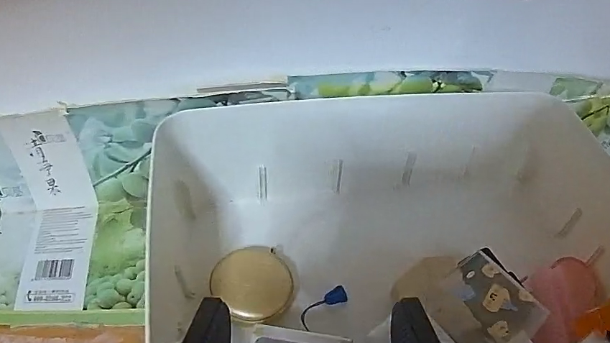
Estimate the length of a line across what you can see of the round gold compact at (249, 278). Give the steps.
Real size ~ 5.3 cm
Endpoints: (226, 254), (283, 314)
Apparent size = sqrt((283 - 226)**2 + (314 - 254)**2) = 83 px
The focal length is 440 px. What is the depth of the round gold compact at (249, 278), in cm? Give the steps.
Distance from the camera = focal length * real size / apparent size = 440 * 5.3 / 83 = 28.1 cm
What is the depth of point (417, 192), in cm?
35.0
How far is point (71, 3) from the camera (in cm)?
21.1
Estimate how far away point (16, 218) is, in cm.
31.0
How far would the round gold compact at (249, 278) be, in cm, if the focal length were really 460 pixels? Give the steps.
Distance from the camera = focal length * real size / apparent size = 460 * 5.3 / 83 = 29.4 cm
